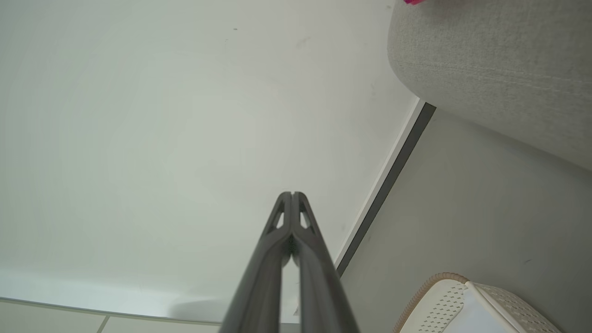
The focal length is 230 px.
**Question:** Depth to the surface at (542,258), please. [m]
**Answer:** about 0.364 m

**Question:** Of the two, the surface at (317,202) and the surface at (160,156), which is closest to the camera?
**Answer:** the surface at (160,156)

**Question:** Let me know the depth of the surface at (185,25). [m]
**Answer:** about 0.506 m

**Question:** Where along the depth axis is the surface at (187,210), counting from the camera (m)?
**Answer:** about 0.768 m

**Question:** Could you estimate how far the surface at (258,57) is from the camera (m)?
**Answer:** about 0.555 m

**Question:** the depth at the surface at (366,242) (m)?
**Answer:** about 0.898 m

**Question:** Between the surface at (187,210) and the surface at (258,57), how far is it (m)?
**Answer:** about 0.533 m

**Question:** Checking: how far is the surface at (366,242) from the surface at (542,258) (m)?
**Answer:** about 0.564 m

